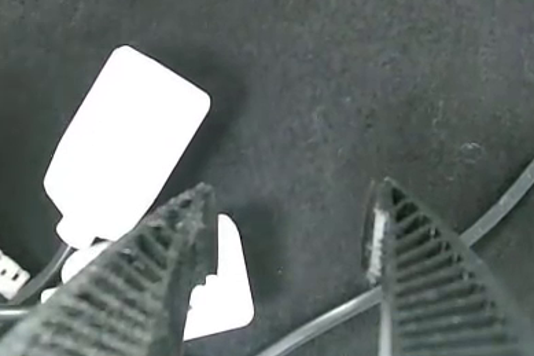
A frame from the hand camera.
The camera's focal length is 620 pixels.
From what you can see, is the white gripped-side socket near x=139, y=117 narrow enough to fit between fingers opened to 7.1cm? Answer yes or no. yes
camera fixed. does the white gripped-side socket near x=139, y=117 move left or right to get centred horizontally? right
